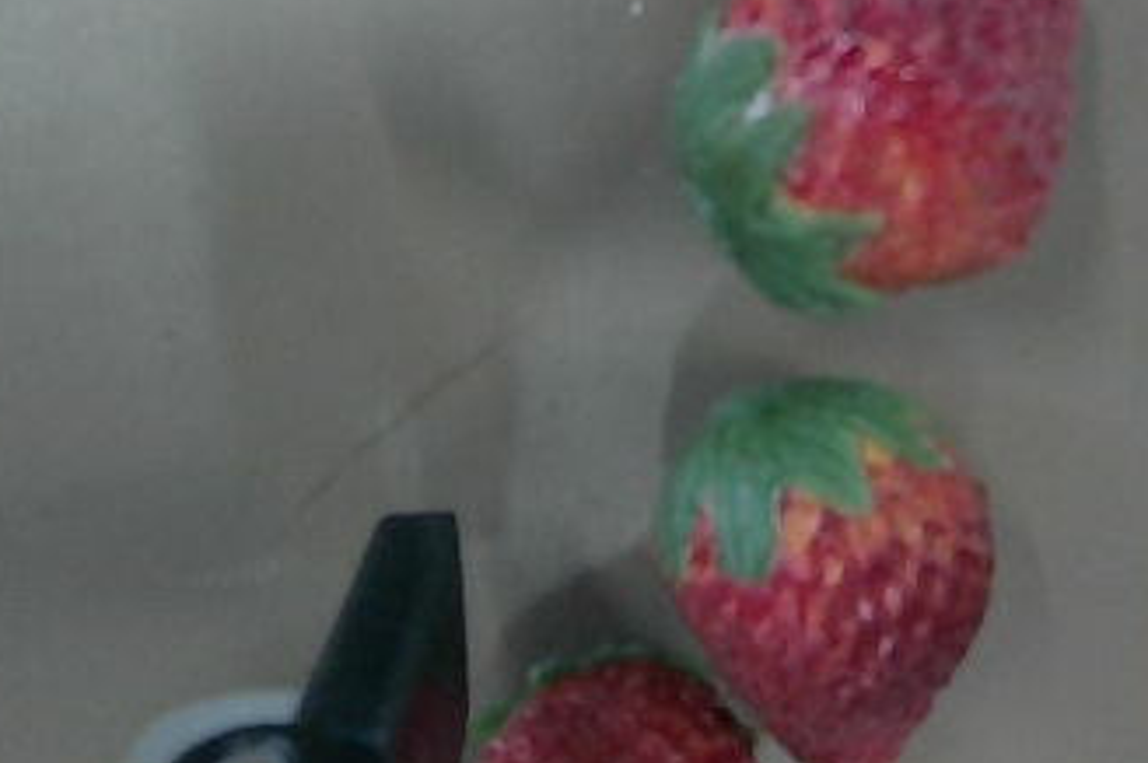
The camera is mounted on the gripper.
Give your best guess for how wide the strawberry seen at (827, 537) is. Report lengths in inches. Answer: 1.2 in.
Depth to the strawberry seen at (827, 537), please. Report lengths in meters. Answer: 0.141 m.
